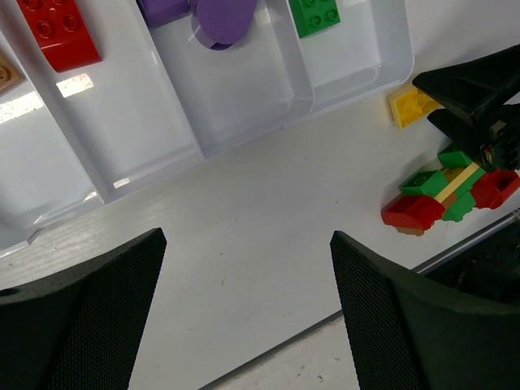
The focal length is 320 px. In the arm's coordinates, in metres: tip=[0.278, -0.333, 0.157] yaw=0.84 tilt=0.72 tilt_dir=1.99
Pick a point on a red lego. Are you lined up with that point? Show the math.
Red lego: pixel (54, 20)
Going straight down, the gripper lands at: (198, 179)
Offset right in the picture: about -0.092 m
Offset up in the picture: about 0.113 m
Picture right, in the arm's axes = (cos(yaw), sin(yaw)) = (cos(0.84), sin(0.84)) = (0.667, 0.745)
Picture up, in the arm's axes = (-sin(yaw), cos(yaw)) = (-0.745, 0.667)
Move = offset right * picture right + offset up * picture up = -0.092 * (0.667, 0.745) + 0.113 * (-0.745, 0.667) = (-0.146, 0.007) m
Goal = tip + move = (0.278, -0.333) + (-0.146, 0.007) = (0.132, -0.326) m
Length of the move = sqrt((-0.146)^2 + 0.007^2) = 0.146 m
Lined up (within 0.02 m)? 0.146 >= 0.02, so no
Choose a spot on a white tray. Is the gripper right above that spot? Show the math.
White tray: pixel (93, 133)
Going straight down, the gripper lands at: (198, 179)
Offset right in the picture: about -0.080 m
Offset up in the picture: about 0.041 m
Picture right, in the arm's axes = (cos(yaw), sin(yaw)) = (cos(0.84), sin(0.84)) = (0.667, 0.745)
Picture up, in the arm's axes = (-sin(yaw), cos(yaw)) = (-0.745, 0.667)
Move = offset right * picture right + offset up * picture up = -0.080 * (0.667, 0.745) + 0.041 * (-0.745, 0.667) = (-0.084, -0.032) m
Goal = tip + move = (0.278, -0.333) + (-0.084, -0.032) = (0.194, -0.365) m
Length of the move = sqrt((-0.084)^2 + (-0.032)^2) = 0.090 m
Lined up (within 0.02 m)? 0.090 >= 0.02, so no
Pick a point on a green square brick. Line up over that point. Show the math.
Green square brick: pixel (452, 158)
Going straight down, the gripper lands at: (198, 179)
Offset right in the picture: about 0.275 m
Offset up in the picture: about 0.013 m
Picture right, in the arm's axes = (cos(yaw), sin(yaw)) = (cos(0.84), sin(0.84)) = (0.667, 0.745)
Picture up, in the arm's axes = (-sin(yaw), cos(yaw)) = (-0.745, 0.667)
Move = offset right * picture right + offset up * picture up = 0.275 * (0.667, 0.745) + 0.013 * (-0.745, 0.667) = (0.174, 0.214) m
Goal = tip + move = (0.278, -0.333) + (0.174, 0.214) = (0.452, -0.119) m
Length of the move = sqrt(0.174^2 + 0.214^2) = 0.276 m
Lined up already (within 0.02 m)? 0.276 >= 0.02, so no
